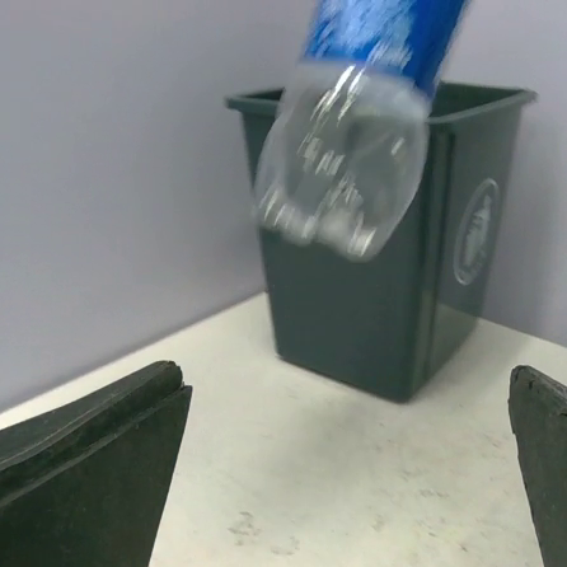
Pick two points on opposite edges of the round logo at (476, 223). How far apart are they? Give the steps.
Physical size ≈ 13.6 cm
Edges: (466, 285), (484, 181)
Size in pixels = √((484 − 466)² + (285 − 181)²) = 106 px
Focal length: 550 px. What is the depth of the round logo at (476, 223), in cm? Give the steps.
Distance = focal length × physical size ÷ size in pixels = 550 × 13.6 ÷ 106 = 70.6 cm
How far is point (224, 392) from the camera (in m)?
0.70
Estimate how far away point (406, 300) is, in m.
0.60
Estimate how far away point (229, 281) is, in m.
0.89
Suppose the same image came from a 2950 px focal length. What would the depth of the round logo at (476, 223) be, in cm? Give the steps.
Distance = focal length × physical size ÷ size in pixels = 2950 × 13.6 ÷ 106 = 378.5 cm
